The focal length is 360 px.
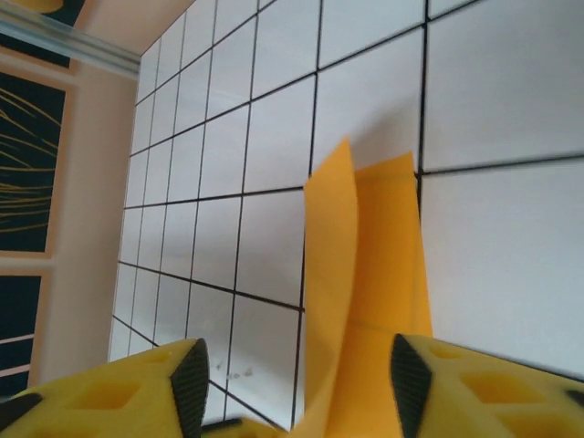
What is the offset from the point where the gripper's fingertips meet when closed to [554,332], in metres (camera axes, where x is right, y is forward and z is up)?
(0.119, 0.071, -0.016)

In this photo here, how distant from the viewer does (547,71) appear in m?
0.177

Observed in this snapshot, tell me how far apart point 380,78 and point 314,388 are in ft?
0.759

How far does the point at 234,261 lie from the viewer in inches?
14.65

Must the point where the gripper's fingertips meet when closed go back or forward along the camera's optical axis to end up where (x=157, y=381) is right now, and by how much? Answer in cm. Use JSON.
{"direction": "back", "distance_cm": 2.3}

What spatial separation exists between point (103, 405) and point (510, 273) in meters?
0.185

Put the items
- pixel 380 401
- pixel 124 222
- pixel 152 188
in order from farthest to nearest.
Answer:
pixel 124 222
pixel 152 188
pixel 380 401

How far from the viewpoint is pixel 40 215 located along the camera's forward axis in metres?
0.650

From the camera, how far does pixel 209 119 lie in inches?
17.87

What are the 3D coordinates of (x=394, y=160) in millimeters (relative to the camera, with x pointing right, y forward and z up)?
(68, 239, 42)

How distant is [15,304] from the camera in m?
0.623

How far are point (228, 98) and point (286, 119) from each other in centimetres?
12.2

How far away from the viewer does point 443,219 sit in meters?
0.210

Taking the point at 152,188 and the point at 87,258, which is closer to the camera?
the point at 152,188

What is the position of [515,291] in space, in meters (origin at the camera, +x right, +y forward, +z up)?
(0.111, 0.178, -0.034)

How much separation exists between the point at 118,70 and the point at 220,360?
64.2cm

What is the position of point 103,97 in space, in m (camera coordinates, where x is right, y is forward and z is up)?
(-0.379, 0.721, 0.253)

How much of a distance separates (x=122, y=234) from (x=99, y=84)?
0.309m

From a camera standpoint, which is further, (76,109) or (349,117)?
(76,109)

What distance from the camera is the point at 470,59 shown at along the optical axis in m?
0.207

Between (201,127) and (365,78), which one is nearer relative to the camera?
(365,78)

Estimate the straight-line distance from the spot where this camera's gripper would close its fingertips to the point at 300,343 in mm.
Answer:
206

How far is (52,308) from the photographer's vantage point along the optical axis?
0.653 m

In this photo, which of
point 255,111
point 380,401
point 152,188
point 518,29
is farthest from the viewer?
point 152,188

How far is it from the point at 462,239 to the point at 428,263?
24mm

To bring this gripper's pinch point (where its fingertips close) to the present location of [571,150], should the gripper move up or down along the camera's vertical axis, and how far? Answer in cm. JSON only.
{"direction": "up", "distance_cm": 6.8}

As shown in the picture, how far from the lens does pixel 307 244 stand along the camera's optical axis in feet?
0.961
